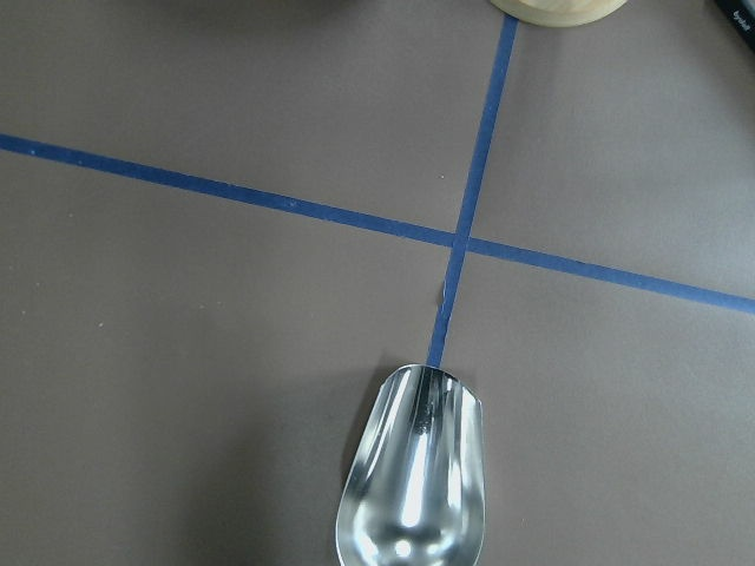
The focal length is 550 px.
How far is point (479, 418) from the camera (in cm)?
37.6
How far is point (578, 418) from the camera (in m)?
0.39
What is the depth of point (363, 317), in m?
0.37
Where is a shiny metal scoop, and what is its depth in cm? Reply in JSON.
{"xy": [413, 501], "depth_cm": 35.5}
